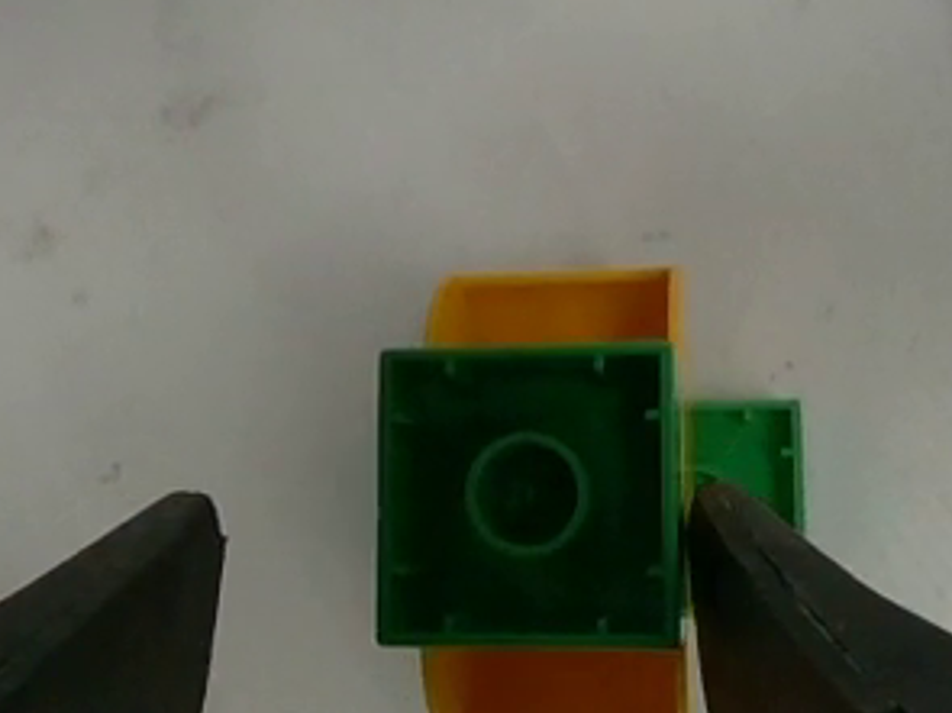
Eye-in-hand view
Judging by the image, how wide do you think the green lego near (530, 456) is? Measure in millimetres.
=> 31 mm
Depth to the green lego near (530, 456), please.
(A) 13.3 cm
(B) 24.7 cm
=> (A)
